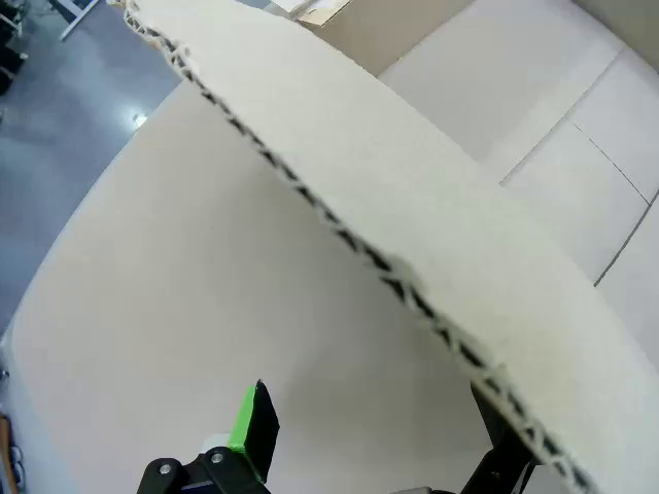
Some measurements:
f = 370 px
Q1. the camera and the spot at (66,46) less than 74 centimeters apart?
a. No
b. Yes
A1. a

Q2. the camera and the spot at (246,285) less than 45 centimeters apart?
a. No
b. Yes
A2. b

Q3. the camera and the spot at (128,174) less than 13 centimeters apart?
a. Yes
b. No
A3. b

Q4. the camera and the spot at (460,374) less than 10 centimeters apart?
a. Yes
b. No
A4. b

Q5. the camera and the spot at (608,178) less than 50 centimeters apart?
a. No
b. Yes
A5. b

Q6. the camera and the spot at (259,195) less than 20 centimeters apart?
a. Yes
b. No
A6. b

